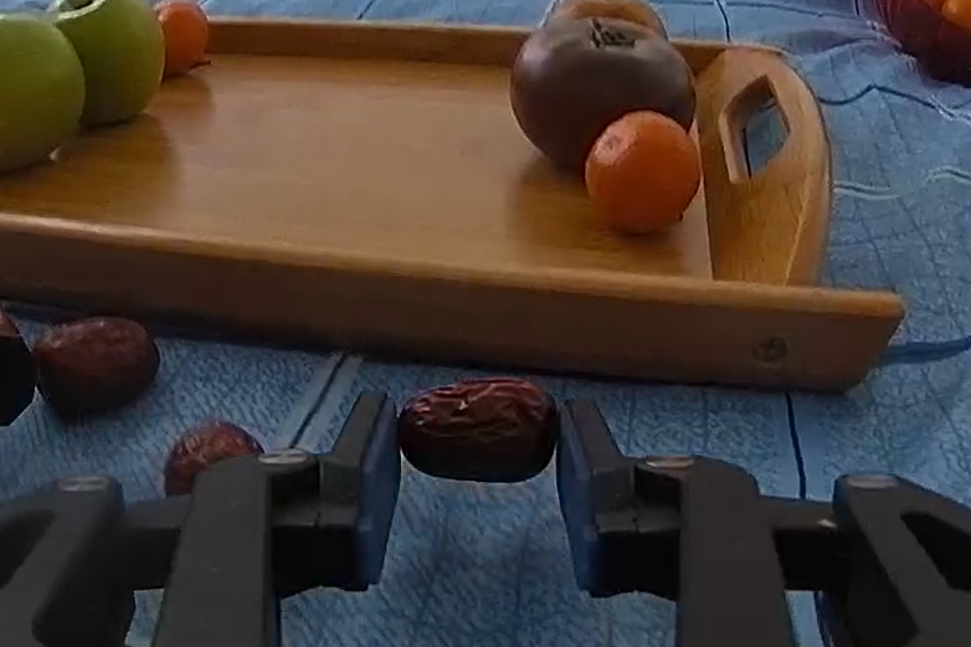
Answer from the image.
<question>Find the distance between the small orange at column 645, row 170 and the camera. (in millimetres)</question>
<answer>Estimated at 264 mm.</answer>
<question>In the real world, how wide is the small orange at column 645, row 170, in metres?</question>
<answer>roughly 0.03 m</answer>
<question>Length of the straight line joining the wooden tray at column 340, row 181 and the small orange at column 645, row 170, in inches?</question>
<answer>That's roughly 4 in.</answer>
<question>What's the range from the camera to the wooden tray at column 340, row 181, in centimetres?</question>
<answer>31 cm.</answer>
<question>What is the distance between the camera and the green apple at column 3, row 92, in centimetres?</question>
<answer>I'd say 30 cm.</answer>
